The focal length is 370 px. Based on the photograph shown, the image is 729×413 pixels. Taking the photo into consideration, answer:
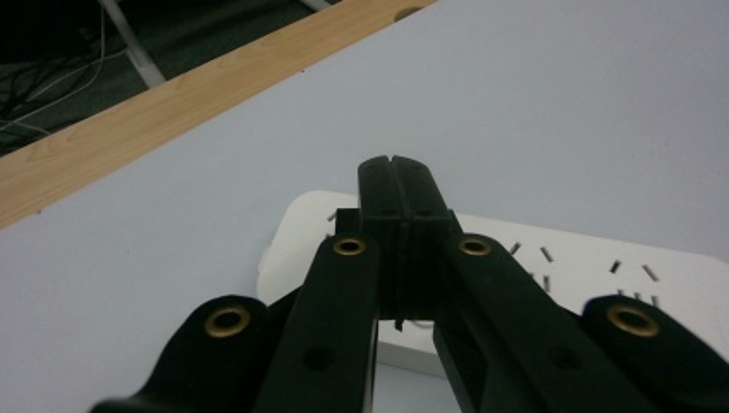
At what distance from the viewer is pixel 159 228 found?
0.698ft

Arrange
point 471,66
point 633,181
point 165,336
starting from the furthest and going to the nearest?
point 471,66 → point 633,181 → point 165,336

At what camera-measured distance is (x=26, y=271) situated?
7.89 inches

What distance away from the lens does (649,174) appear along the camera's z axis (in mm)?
224

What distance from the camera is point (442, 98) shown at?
26.8cm

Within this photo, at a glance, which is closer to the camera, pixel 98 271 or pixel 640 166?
pixel 98 271

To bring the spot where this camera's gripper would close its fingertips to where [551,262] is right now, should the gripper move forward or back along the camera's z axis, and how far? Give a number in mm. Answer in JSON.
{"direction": "forward", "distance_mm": 53}

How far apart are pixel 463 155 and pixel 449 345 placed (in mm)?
176

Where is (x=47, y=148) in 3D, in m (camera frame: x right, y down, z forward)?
(-0.237, -0.043, 0.277)

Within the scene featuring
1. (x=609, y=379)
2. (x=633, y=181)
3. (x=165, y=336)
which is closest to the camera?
(x=609, y=379)

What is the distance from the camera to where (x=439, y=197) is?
0.090 metres

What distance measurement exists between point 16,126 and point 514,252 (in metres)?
1.520

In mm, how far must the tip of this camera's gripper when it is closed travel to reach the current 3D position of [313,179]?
128

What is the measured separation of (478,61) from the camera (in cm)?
29.3

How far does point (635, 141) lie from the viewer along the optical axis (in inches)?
9.43

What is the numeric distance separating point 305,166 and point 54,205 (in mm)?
153

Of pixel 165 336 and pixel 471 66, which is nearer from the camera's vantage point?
pixel 165 336

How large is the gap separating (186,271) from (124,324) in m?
0.037

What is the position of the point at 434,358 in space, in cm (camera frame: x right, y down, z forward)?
(2.7, 5.9, 14.4)

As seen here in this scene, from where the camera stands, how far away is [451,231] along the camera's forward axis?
8.5cm

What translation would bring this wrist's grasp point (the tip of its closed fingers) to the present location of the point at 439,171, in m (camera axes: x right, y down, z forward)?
(0.041, -0.017, 0.123)

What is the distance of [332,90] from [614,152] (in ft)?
0.637

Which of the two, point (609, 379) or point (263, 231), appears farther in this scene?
point (263, 231)

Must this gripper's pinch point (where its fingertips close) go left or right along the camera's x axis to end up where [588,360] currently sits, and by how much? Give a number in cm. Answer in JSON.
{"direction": "right", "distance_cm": 2.6}

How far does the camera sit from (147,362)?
0.171 meters

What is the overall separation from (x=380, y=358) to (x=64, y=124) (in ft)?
4.521

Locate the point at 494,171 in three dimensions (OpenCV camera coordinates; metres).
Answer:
(0.080, -0.022, 0.229)
